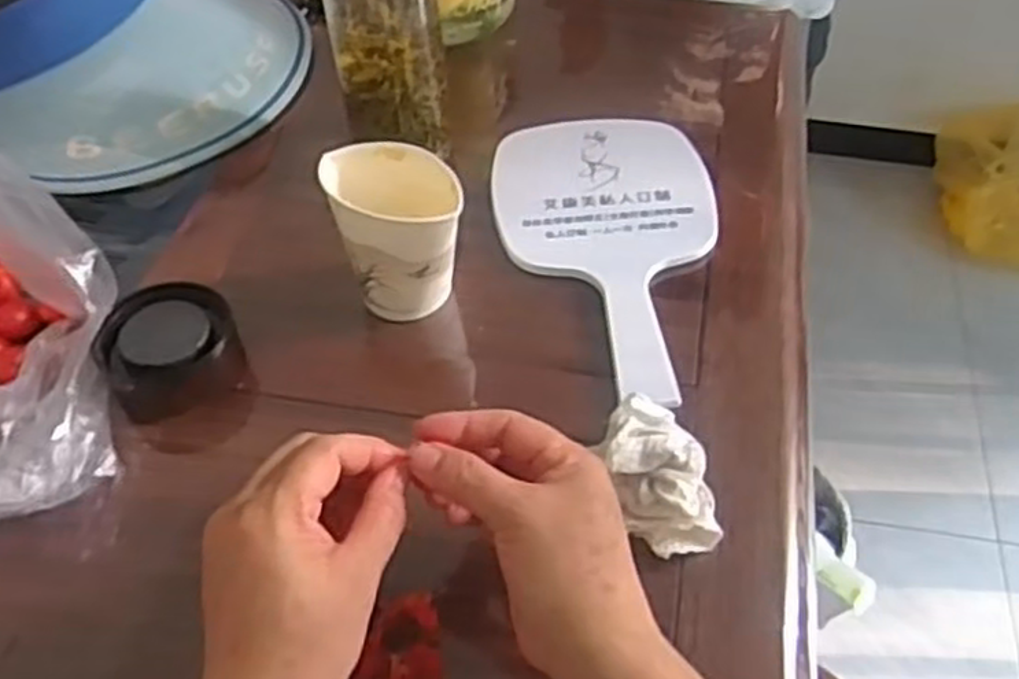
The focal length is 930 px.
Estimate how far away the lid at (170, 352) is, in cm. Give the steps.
Opposite edges: (104, 373), (234, 320)
True size ≈ 7.8 cm
Apparent size = √((234 − 104)² + (373 − 320)²) = 140 px
Distance = focal length × true size / apparent size = 930 × 7.8 / 140 = 51.8 cm
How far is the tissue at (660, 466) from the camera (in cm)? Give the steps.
Opposite edges: (630, 395), (690, 555)
True size ≈ 8.5 cm
Apparent size = √((690 − 630)² + (555 − 395)²) = 171 px
Distance = focal length × true size / apparent size = 930 × 8.5 / 171 = 46.2 cm
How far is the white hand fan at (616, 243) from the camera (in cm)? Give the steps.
Opposite edges: (618, 119), (620, 400)
True size ≈ 18.1 cm
Apparent size = √((620 − 618)² + (400 − 119)²) = 281 px
Distance = focal length × true size / apparent size = 930 × 18.1 / 281 = 59.9 cm
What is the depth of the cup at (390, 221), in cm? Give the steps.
Opposite edges: (390, 141), (390, 322)
True size ≈ 10.6 cm
Apparent size = 322 − 141 = 181 px
Distance = focal length × true size / apparent size = 930 × 10.6 / 181 = 54.5 cm
